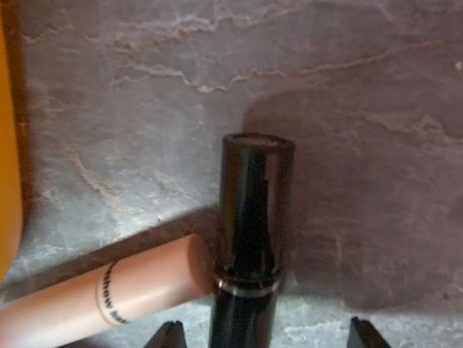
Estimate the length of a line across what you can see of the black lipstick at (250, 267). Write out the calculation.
Physical size ≈ 2.0 cm
Edges: (215, 265), (282, 270)
Size in pixels = √((282 − 215)² + (270 − 265)²) = 67 px
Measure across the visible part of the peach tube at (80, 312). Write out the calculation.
Physical size ≈ 1.8 cm
Edges: (69, 279), (89, 336)
Size in pixels = √((89 − 69)² + (336 − 279)²) = 60 px
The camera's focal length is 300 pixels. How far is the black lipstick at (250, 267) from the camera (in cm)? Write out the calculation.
Distance = focal length × physical size / size in pixels = 300 × 2.0 / 67 = 9.0 cm
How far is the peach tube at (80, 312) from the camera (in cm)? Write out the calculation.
Distance = focal length × physical size / size in pixels = 300 × 1.8 / 60 = 9.0 cm
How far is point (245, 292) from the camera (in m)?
0.086
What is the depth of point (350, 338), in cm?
9.2
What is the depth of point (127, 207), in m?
0.101
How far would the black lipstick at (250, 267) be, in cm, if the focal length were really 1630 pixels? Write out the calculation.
Distance = focal length × physical size / size in pixels = 1630 × 2.0 / 67 = 48.7 cm
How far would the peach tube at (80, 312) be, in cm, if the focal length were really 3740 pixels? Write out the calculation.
Distance = focal length × physical size / size in pixels = 3740 × 1.8 / 60 = 112.2 cm
